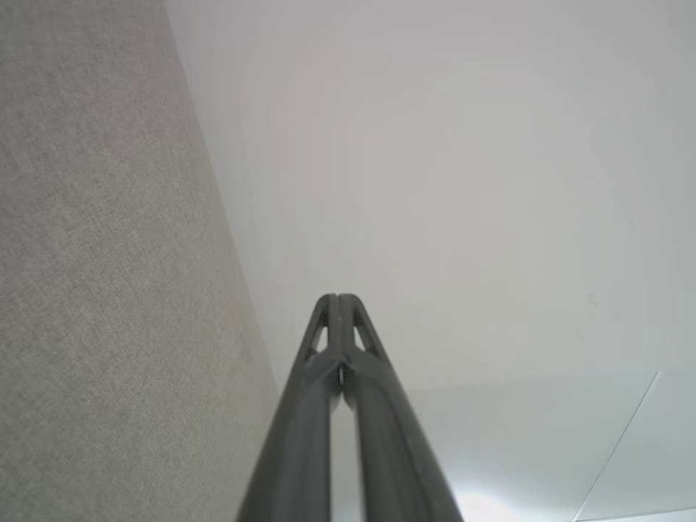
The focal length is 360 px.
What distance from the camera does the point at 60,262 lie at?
0.565 ft

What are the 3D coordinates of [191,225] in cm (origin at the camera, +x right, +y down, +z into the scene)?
(-13.7, -3.2, 31.1)

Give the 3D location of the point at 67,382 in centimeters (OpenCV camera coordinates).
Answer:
(-13.8, 6.0, 17.2)

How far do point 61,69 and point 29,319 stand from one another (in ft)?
0.431

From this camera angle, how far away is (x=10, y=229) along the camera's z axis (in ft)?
0.485

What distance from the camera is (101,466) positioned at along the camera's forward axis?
7.49 inches

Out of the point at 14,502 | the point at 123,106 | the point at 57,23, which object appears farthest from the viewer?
the point at 123,106

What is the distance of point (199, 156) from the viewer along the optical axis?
1.142 ft

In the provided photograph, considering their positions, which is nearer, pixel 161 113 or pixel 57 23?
pixel 57 23

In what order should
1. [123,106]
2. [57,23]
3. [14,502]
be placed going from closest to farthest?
1. [14,502]
2. [57,23]
3. [123,106]

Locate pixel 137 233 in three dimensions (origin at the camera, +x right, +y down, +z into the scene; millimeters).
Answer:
(-139, -18, 233)

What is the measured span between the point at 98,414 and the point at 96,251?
8.8cm

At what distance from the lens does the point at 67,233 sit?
0.177 meters

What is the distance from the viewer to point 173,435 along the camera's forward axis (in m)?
0.256

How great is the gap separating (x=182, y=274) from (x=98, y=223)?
0.093 m

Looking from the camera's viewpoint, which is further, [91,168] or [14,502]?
[91,168]

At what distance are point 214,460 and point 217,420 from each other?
1.28 inches

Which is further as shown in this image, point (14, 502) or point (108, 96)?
point (108, 96)

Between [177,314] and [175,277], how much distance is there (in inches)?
1.11

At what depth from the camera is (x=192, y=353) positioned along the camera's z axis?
290 millimetres

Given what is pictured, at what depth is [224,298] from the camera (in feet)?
1.204

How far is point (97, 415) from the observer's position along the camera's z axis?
18.9 centimetres

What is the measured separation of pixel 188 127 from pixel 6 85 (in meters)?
0.191
